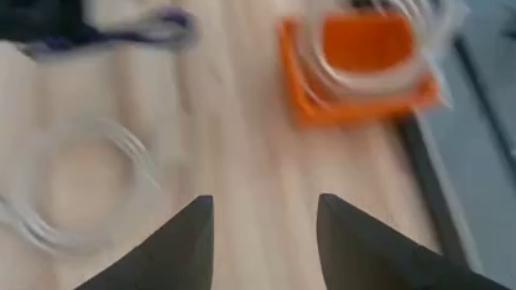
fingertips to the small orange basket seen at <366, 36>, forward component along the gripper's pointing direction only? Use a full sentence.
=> Moving straight along its axis, the tool tip reaches the level of the small orange basket seen at <366, 36> after 39.0 centimetres.
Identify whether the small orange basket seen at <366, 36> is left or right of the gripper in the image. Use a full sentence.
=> Measured against the claw, the small orange basket seen at <366, 36> lies right.
